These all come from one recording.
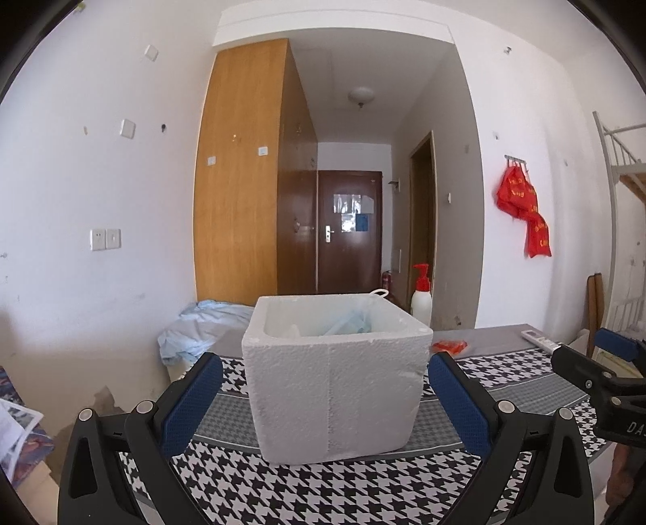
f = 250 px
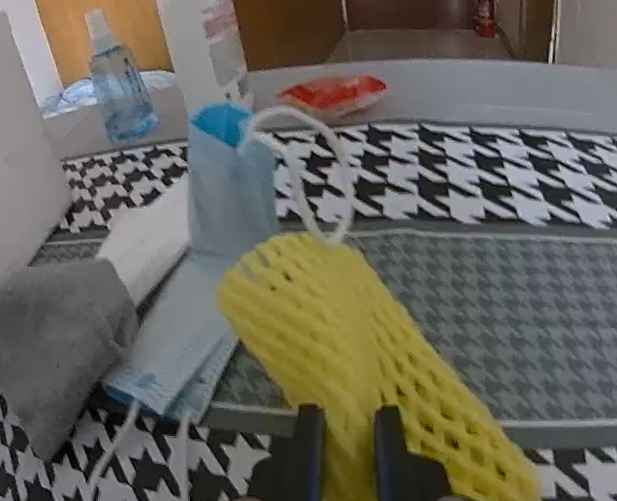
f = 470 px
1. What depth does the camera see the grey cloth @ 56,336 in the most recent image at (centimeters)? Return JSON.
{"answer_cm": 16.3}
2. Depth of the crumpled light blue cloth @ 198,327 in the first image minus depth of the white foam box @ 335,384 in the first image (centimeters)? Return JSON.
{"answer_cm": 102.1}
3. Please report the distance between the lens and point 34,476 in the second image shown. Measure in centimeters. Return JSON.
{"answer_cm": 15.4}
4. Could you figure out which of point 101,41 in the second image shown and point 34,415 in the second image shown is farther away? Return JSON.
{"answer": "point 101,41 in the second image shown"}
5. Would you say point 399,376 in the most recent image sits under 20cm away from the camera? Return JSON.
{"answer": true}
